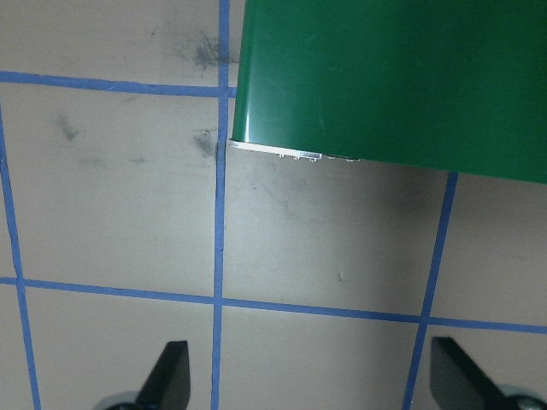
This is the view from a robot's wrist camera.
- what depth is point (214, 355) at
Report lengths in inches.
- It's roughly 18.7 inches from the lens.
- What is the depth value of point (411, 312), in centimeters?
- Estimated at 44.3 centimeters.
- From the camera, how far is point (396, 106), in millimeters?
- Somewhere near 314 millimeters.
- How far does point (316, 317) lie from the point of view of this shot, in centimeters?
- Approximately 45.2 centimeters.
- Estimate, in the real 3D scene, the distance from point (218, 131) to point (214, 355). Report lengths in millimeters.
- Around 267 millimeters.
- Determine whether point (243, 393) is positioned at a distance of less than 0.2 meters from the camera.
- no
